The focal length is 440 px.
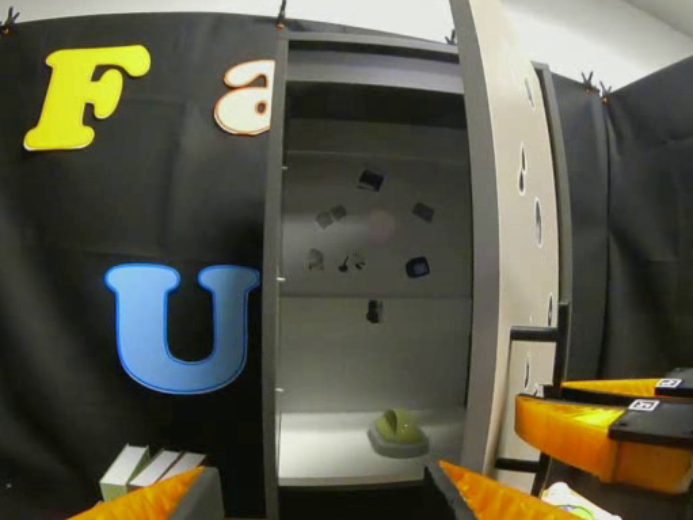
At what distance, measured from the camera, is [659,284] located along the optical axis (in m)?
1.10

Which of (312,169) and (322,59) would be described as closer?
(322,59)

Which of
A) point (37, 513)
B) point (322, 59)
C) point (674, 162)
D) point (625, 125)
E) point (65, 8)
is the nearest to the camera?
point (322, 59)

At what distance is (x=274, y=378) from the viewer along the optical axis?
481mm

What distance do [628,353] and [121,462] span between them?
4.688ft

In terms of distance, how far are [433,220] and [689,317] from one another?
2.957 ft

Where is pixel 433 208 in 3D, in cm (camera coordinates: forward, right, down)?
(83.0, 17.0, -11.4)

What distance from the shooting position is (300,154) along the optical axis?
813mm

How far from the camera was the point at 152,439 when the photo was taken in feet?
2.73

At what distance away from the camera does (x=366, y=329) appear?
31.76 inches

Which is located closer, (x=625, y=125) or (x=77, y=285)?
(x=77, y=285)

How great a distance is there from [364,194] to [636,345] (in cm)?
105.8

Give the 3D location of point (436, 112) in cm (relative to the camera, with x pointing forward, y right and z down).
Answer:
(70.5, 15.8, -29.1)

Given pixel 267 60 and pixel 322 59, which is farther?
pixel 267 60

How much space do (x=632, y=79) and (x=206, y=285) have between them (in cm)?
176.1

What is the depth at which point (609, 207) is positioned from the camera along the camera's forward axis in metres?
1.28

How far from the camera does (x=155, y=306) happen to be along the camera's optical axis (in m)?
0.86

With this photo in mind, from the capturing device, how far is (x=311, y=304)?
2.613 feet

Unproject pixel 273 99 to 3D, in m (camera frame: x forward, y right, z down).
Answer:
(0.514, -0.091, -0.232)

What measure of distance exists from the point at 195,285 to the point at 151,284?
9.9cm

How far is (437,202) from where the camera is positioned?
832 millimetres

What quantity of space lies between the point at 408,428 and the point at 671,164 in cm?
119.2

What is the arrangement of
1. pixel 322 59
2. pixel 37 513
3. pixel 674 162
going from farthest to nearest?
1. pixel 674 162
2. pixel 37 513
3. pixel 322 59
